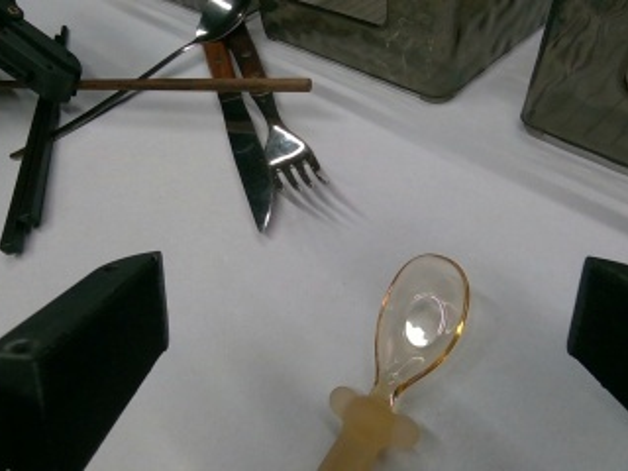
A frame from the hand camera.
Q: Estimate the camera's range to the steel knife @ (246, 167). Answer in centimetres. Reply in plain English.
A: From the lens, the steel knife @ (246, 167) is about 20.1 centimetres away.
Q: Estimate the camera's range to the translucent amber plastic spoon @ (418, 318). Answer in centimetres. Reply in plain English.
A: From the lens, the translucent amber plastic spoon @ (418, 318) is about 14.4 centimetres away.
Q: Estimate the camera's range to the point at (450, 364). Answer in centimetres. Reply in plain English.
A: From the lens, the point at (450, 364) is about 13.4 centimetres away.
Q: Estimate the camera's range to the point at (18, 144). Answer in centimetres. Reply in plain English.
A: From the lens, the point at (18, 144) is about 25.5 centimetres away.
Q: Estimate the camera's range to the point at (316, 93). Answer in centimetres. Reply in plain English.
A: From the lens, the point at (316, 93) is about 24.1 centimetres away.
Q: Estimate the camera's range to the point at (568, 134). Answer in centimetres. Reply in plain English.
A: From the lens, the point at (568, 134) is about 18.3 centimetres away.
